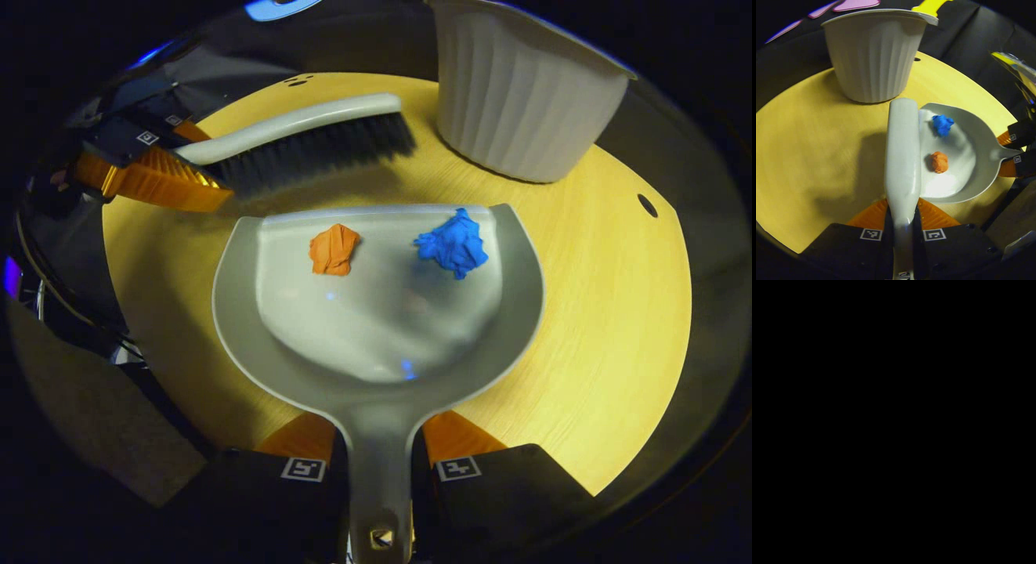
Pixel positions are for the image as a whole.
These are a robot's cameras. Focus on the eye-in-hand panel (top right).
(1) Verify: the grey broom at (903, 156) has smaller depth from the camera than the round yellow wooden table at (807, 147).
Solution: yes
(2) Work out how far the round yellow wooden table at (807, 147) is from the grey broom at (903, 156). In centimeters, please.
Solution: Close to 24.2 cm.
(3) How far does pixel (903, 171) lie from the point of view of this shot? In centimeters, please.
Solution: Maybe 10.9 cm.
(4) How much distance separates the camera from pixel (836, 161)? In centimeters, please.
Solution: Close to 23.0 cm.
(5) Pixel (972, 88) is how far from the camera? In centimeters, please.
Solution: It's roughly 35.9 cm from the lens.
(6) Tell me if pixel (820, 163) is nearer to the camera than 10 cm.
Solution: no
